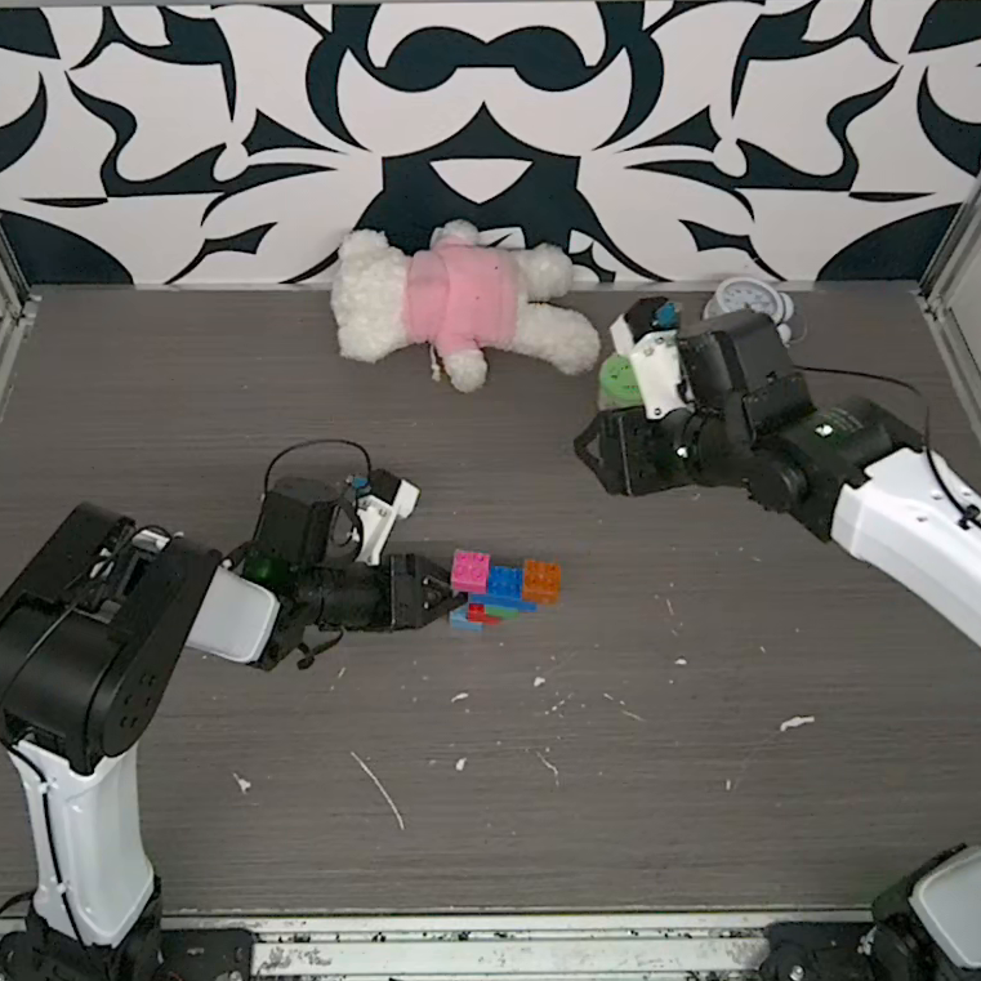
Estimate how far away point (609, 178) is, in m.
1.158
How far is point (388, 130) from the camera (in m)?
1.105
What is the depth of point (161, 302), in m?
1.253
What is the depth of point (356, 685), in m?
0.910
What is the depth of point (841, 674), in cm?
92.2
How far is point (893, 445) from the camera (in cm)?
57.5
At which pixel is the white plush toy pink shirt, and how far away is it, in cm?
(460, 297), 109.8 cm
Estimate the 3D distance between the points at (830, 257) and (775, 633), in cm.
53.7
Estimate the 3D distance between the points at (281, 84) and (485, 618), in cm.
60.0
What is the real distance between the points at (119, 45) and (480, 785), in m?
0.812
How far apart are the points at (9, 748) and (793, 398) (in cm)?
51.7
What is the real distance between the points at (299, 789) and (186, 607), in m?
0.381
